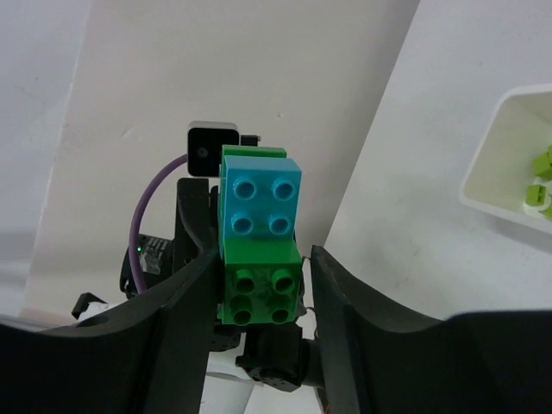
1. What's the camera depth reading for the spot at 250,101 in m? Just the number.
0.669
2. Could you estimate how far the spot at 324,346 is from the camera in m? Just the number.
0.111
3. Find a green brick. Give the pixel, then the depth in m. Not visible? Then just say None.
261,297, 0.136 metres
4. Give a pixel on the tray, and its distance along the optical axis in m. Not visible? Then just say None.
493,151, 0.277 metres
